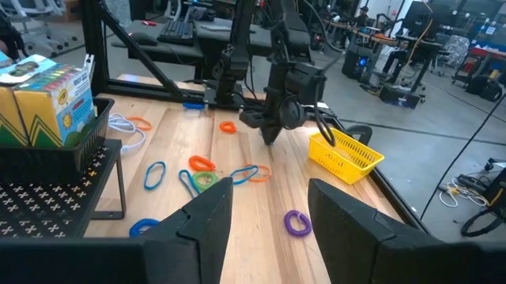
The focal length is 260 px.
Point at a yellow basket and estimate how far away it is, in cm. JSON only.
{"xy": [345, 164], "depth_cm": 56.2}
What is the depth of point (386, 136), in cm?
291.8
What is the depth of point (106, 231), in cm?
36.5
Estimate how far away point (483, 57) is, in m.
4.889
